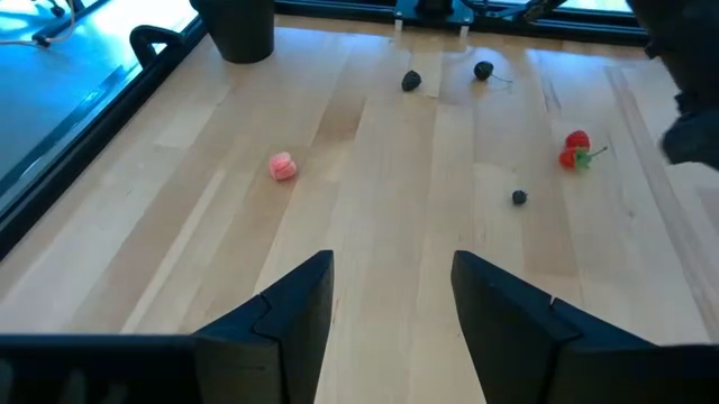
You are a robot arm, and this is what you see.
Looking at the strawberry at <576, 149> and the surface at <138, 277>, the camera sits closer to the surface at <138, 277>.
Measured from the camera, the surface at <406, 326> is 30.0 cm away.
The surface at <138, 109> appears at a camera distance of 47.4 cm.
